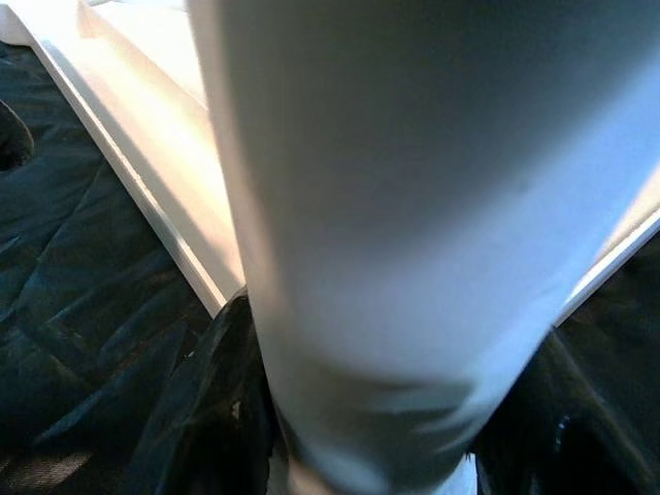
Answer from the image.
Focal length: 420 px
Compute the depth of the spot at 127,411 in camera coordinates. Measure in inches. 4.5 inches
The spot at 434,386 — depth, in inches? 2.1 inches
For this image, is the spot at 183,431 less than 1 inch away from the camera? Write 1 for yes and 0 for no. 0
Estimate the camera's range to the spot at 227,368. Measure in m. 0.063 meters
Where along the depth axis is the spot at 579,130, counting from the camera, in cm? 4.7 centimeters
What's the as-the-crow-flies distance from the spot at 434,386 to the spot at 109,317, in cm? 11.7 centimeters
